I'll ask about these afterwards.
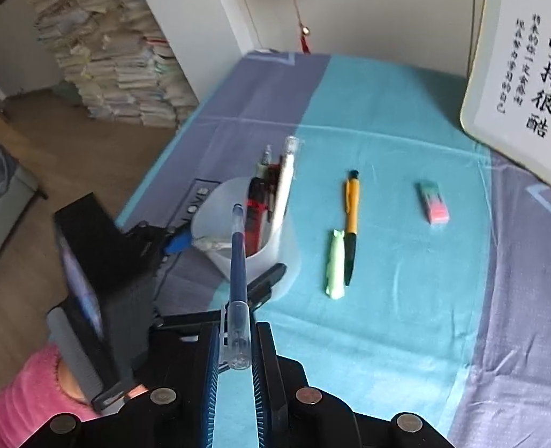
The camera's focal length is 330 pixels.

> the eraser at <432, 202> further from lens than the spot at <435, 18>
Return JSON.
{"answer": false}
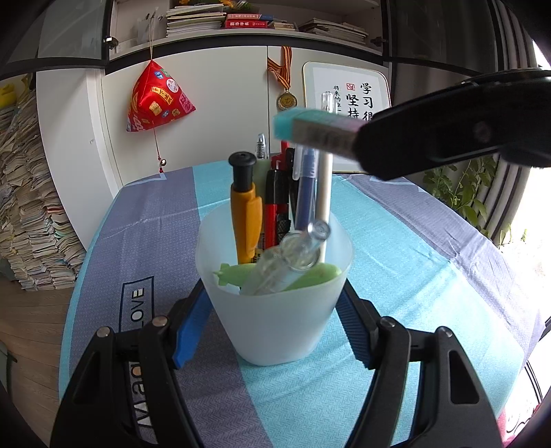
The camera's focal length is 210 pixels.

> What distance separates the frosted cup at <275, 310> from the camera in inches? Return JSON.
{"answer_in": 3.1}
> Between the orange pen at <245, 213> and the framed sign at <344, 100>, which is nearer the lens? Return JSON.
{"answer": "orange pen"}
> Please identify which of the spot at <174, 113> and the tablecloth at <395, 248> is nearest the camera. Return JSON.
{"answer": "tablecloth at <395, 248>"}
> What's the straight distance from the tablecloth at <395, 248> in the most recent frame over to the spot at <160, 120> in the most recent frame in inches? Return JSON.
{"answer_in": 22.5}
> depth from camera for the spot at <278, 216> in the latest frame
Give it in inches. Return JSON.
{"answer_in": 4.2}
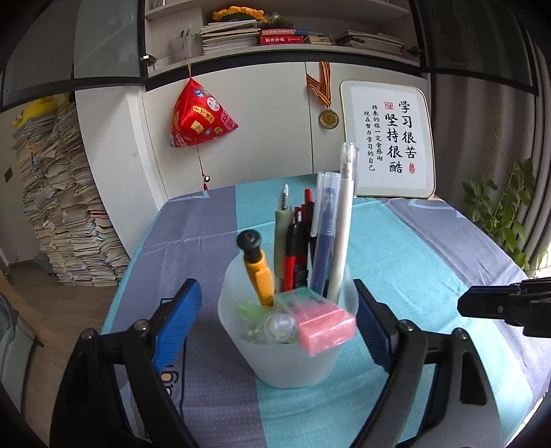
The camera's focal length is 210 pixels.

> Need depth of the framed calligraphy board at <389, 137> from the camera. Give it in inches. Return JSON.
{"answer_in": 13.3}
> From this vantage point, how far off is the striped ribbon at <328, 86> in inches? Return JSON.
{"answer_in": 21.1}
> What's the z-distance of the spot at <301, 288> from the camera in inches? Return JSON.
{"answer_in": 4.2}
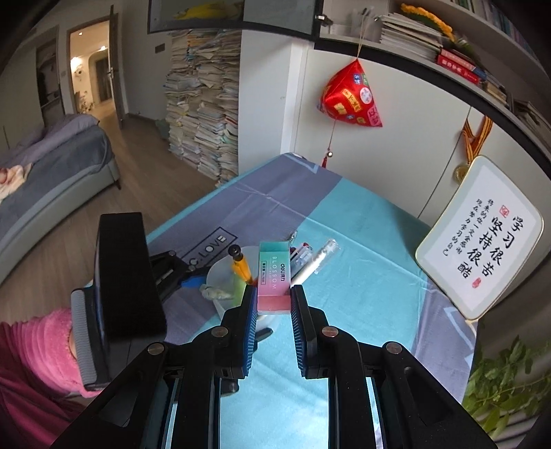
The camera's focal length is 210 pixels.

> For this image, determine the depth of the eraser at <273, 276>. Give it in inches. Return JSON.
{"answer_in": 5.0}
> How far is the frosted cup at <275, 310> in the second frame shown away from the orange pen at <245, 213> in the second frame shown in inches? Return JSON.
{"answer_in": 1.6}
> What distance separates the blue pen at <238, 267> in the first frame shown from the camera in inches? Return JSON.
{"answer_in": 6.0}
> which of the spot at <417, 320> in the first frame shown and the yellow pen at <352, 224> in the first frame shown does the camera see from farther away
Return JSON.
{"answer": "yellow pen at <352, 224> in the first frame shown"}
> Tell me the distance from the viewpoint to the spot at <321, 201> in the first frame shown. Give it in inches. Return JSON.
{"answer_in": 13.9}
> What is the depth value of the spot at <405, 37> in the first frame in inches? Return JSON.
{"answer_in": 23.0}
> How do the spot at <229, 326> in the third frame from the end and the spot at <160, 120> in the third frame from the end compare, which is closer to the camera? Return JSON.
{"answer": "spot at <229, 326> in the third frame from the end"}
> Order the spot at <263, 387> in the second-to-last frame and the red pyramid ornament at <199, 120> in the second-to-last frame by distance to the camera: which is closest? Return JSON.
{"answer": "spot at <263, 387> in the second-to-last frame"}
